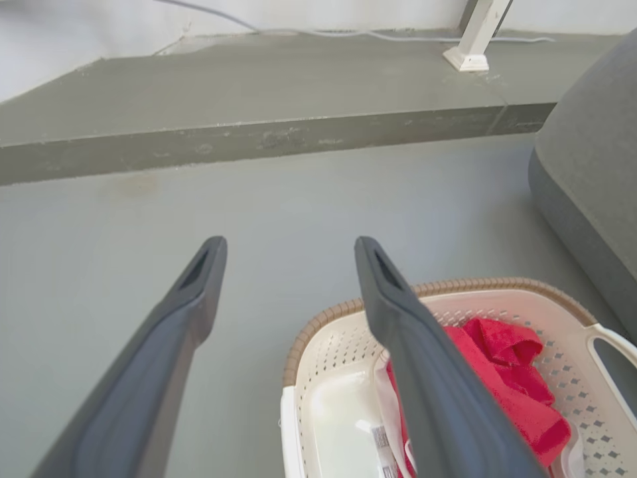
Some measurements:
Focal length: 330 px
the low raised step at pixel (x=227, y=143) observed depth: 20.3in
the point at (x=215, y=445) observed depth: 12.9in
the point at (x=265, y=455) observed depth: 13.0in
the point at (x=591, y=163) observed depth: 16.3in
the point at (x=407, y=366) observed depth: 2.7in
the point at (x=322, y=64) observed depth: 24.9in
distance the point at (x=322, y=64) to the point at (x=591, y=163): 18.3in
